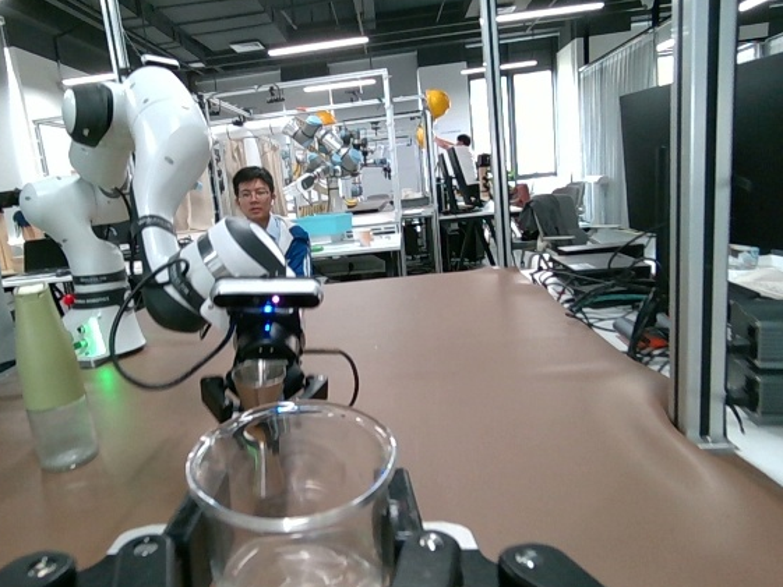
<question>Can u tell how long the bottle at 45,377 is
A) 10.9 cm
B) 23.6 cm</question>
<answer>B</answer>
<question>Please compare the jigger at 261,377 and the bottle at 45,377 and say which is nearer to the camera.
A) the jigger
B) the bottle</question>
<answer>A</answer>
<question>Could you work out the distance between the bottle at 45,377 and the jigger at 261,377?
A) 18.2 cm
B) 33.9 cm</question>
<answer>B</answer>
